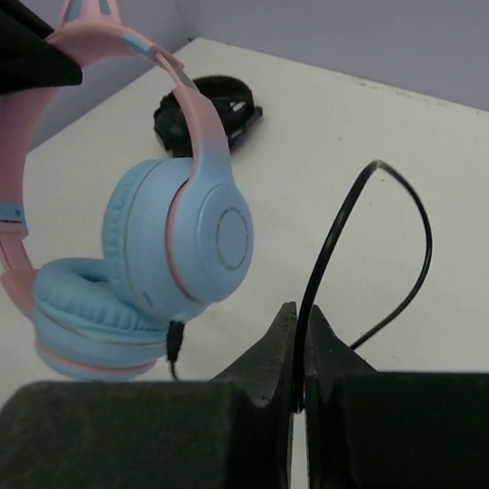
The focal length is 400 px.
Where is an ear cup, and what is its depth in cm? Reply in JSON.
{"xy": [95, 336], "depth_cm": 21.0}
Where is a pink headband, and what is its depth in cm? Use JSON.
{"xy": [90, 36], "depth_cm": 24.1}
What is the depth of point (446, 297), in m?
0.429
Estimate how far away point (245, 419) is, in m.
0.039
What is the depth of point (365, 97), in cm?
66.9
